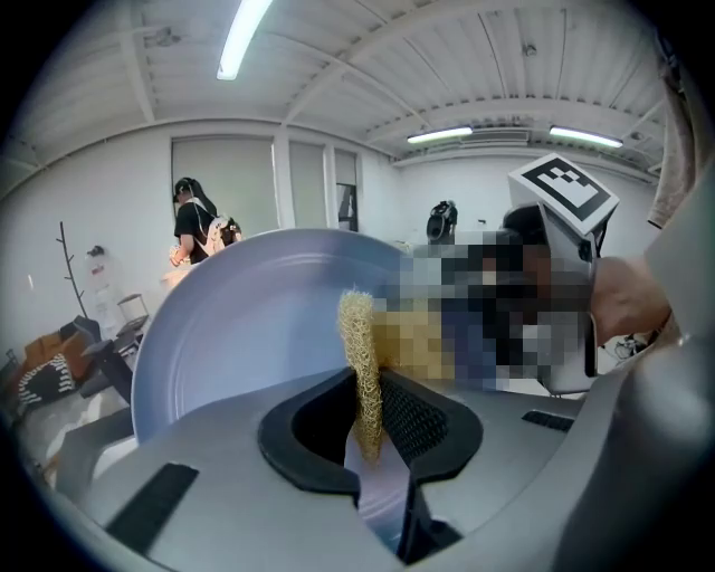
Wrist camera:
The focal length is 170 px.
Operator: Looking at this photo, is point (x=396, y=216) or point (x=453, y=187) farther from where the picture was taken? Format: JSON
Robot: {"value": "point (x=396, y=216)"}
Operator: Which object, point (x=396, y=144) or point (x=507, y=190), has more distance to the camera? Format: JSON
Robot: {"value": "point (x=396, y=144)"}
Operator: Is the separation between point (x=418, y=162) and the camera under 6 metres? Format: JSON
Robot: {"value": true}
Operator: Estimate the camera's range to point (x=379, y=213). Use meters. Roughly is fine. Format: JSON
Robot: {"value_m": 4.0}
Operator: What's the straight distance from point (x=418, y=162) over to point (x=396, y=144), in meters? Roughly is fine. Format: JSON
Robot: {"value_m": 0.8}
Operator: Need depth of point (x=440, y=173) from the camera. Use meters. Roughly is fine. Format: JSON
Robot: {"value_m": 3.5}
